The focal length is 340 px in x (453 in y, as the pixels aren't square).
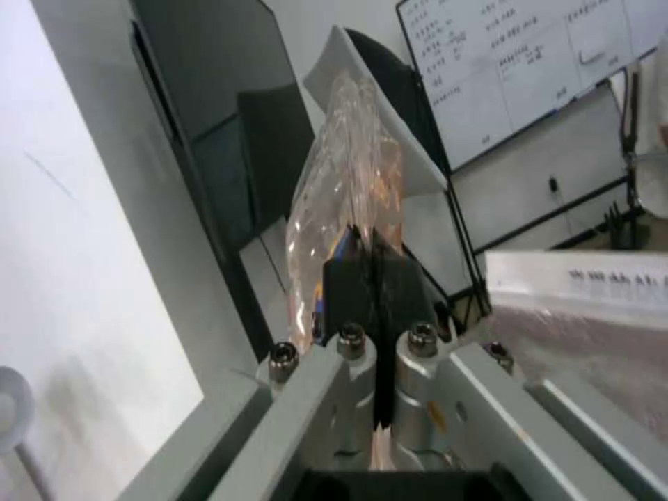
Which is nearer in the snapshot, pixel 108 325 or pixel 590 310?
pixel 590 310

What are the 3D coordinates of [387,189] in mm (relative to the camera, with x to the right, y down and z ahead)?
(23, -20, 148)

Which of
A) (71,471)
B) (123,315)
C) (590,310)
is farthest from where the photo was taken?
(71,471)

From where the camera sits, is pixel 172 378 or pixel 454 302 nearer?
pixel 172 378

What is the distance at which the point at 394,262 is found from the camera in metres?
0.122

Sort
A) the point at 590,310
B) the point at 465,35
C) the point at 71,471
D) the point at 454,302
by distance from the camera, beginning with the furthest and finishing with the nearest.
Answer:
the point at 454,302, the point at 465,35, the point at 71,471, the point at 590,310

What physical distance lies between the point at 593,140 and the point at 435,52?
139.1 centimetres

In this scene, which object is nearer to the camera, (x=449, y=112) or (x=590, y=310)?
(x=590, y=310)

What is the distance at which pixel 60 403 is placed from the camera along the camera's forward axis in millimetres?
824

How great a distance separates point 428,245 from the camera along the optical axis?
114.37 inches

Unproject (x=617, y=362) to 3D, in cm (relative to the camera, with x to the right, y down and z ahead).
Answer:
(17.0, 5.1, 20.3)

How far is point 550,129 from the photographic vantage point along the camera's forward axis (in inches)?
105.02

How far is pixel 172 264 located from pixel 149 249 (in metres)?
0.058

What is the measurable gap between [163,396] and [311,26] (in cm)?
224.9

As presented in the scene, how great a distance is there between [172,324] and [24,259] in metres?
0.358

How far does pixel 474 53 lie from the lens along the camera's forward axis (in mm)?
2434

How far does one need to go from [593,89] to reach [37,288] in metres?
3.199

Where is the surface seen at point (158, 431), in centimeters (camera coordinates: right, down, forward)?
(-41.3, 31.8, 78.8)

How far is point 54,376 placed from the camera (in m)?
0.809

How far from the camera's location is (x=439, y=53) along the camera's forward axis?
2456mm

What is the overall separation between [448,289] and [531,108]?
1.231 meters

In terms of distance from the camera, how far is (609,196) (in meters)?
2.691

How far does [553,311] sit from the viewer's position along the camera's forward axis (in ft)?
0.734
